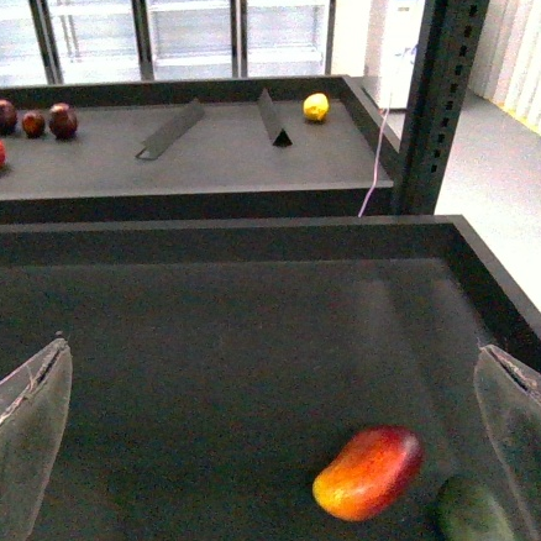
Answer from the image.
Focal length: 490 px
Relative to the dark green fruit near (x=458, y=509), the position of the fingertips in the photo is higher.
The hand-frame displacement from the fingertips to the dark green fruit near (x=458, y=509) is 19.0 cm to the right, 34.2 cm down and 18.2 cm forward.
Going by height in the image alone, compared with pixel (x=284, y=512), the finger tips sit higher.
